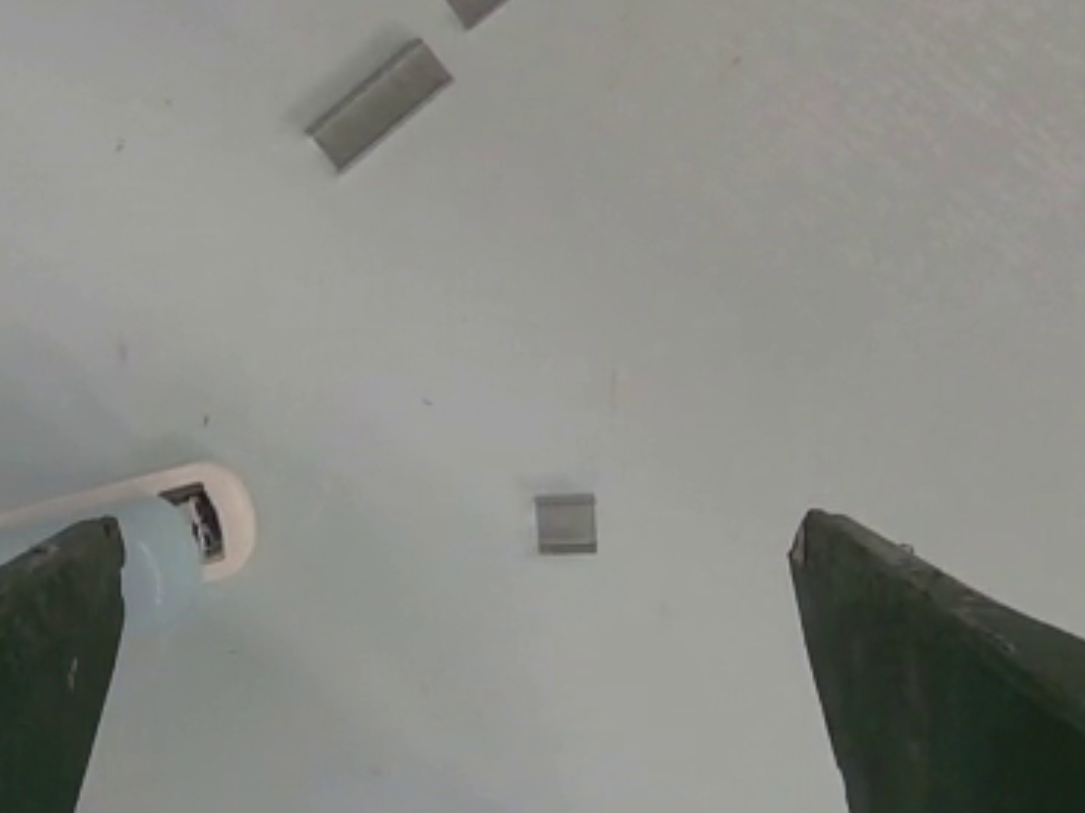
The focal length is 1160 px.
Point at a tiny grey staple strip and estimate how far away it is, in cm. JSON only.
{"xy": [371, 113], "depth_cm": 27.6}
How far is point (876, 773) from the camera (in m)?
0.117
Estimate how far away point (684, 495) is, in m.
0.281
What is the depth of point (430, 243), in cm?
27.8
